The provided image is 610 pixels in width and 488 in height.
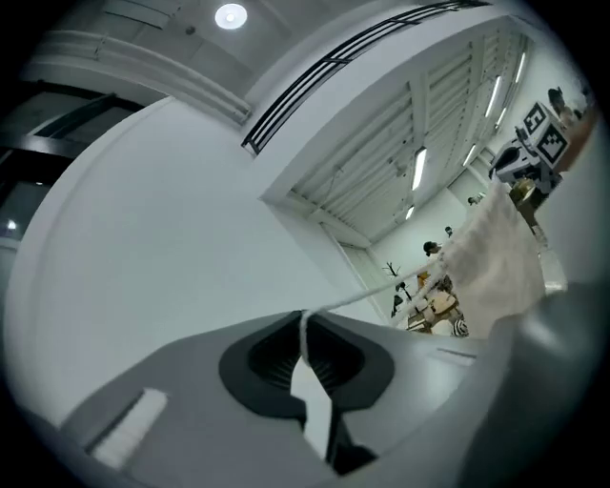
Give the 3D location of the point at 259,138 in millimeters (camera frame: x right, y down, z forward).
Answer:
(-528, -1289, 1569)

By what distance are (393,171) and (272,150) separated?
7.264 feet

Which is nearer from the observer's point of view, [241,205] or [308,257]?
[241,205]

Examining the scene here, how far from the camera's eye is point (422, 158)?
5.064 feet

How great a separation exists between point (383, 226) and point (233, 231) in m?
5.54

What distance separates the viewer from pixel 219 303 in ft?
1.40

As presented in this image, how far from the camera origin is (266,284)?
63.7 cm

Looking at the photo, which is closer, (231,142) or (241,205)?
(241,205)

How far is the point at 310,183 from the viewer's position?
5.354 ft

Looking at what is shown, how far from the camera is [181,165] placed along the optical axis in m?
0.67

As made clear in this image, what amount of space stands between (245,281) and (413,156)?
10.488 feet

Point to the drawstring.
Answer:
(366, 294)

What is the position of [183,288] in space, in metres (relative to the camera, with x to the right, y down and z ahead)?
(-0.370, 0.152, 0.366)

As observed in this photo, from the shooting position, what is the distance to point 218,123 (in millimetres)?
1804

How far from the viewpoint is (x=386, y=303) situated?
277.9 cm

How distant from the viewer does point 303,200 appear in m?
1.65

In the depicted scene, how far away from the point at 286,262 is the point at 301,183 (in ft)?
3.47

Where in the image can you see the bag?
(495, 256)

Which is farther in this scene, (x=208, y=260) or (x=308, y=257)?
(x=308, y=257)
